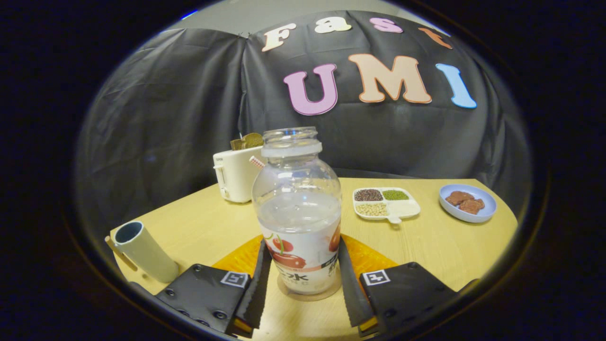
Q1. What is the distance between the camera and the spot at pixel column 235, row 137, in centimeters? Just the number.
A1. 97.4

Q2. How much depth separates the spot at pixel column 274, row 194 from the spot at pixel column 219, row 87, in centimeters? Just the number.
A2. 69.0

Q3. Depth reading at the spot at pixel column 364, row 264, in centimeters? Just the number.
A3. 8.5

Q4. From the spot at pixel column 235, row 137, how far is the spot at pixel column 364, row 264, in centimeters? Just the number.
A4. 111.2

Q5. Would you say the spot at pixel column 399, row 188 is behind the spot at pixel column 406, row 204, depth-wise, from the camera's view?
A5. yes

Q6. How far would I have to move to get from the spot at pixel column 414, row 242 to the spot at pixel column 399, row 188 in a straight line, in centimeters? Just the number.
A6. 21.7

